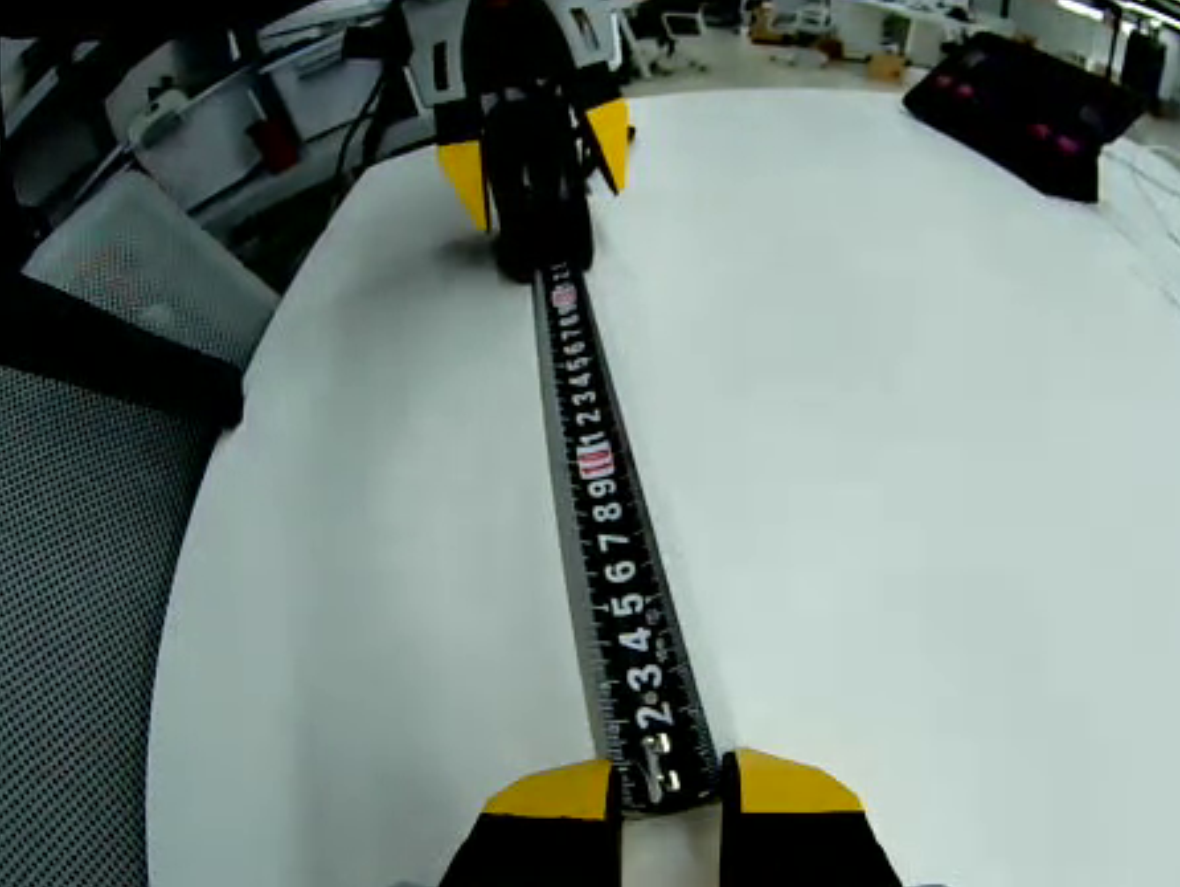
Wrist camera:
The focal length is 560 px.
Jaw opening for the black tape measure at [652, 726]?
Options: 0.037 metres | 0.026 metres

0.026 metres

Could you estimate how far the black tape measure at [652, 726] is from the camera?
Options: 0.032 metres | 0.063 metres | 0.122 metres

0.122 metres

